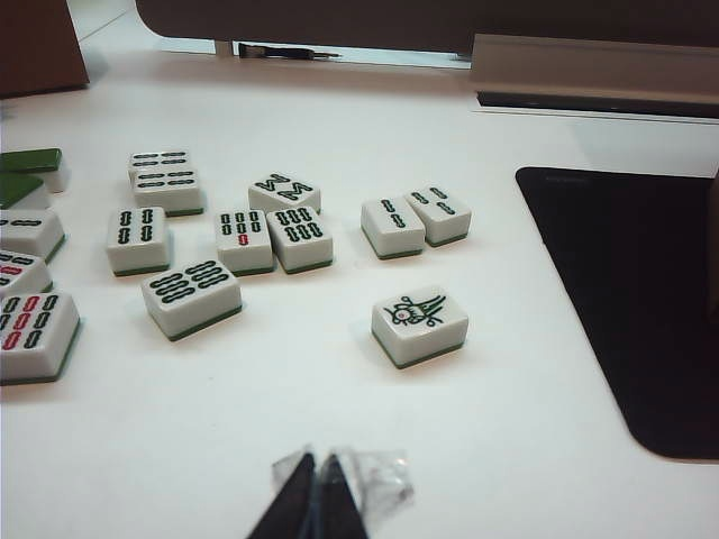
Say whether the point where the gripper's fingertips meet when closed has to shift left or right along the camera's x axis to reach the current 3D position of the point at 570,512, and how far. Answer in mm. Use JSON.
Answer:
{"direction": "right", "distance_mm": 92}

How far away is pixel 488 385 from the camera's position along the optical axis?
262 millimetres

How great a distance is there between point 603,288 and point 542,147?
22.0 centimetres

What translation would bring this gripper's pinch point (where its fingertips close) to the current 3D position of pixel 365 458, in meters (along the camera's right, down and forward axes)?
(0.008, 0.045, 0.131)

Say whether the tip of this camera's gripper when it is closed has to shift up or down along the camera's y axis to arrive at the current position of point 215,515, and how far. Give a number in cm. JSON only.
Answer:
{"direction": "down", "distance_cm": 5.9}

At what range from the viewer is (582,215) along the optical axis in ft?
1.307

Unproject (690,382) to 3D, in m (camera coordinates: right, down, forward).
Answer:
(0.169, 0.059, 0.269)

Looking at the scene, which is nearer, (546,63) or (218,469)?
(218,469)

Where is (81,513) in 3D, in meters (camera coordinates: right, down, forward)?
(-0.113, 0.096, 0.201)

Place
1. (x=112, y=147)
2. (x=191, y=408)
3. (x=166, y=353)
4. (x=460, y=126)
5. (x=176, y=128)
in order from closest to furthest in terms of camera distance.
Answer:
1. (x=191, y=408)
2. (x=166, y=353)
3. (x=112, y=147)
4. (x=176, y=128)
5. (x=460, y=126)

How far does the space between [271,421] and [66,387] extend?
0.335 feet

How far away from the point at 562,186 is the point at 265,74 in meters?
0.394

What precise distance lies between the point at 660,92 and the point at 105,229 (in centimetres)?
67.1

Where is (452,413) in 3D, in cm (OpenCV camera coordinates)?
(4.0, 6.9, 24.8)

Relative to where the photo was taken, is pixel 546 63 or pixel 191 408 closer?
pixel 191 408

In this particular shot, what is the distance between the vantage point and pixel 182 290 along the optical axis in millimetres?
275

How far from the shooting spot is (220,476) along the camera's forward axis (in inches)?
8.51

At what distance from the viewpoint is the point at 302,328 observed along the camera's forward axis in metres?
0.288

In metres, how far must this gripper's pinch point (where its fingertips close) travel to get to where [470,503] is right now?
0.141

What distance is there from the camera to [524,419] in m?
0.247

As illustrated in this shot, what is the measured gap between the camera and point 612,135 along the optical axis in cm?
53.7

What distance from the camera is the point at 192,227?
14.28 inches

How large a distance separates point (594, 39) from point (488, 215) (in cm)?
41.0

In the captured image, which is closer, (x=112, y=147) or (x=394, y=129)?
(x=112, y=147)

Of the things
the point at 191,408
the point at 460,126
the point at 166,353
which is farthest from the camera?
the point at 460,126

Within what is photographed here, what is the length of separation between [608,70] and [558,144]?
0.710 feet

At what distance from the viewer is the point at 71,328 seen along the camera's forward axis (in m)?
0.267
